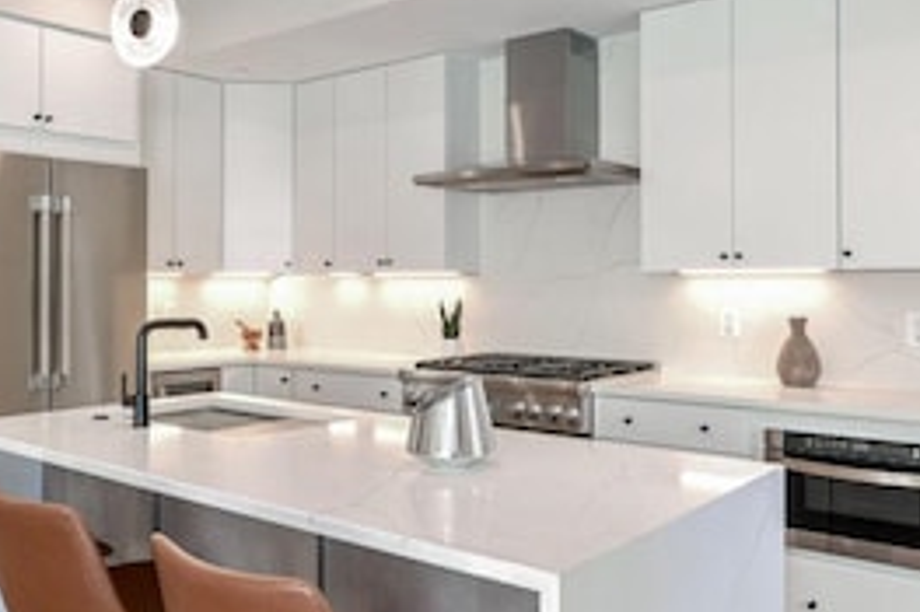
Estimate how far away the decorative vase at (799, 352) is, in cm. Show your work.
Opposite edges: (798, 315), (798, 389)
Real span ~ 29.6 cm
Apparent span = 389 - 315 = 74 px
Focal length ~ 940 px
Distance from the camera = focal length * real span / apparent span = 940 * 29.6 / 74 = 376.0 cm
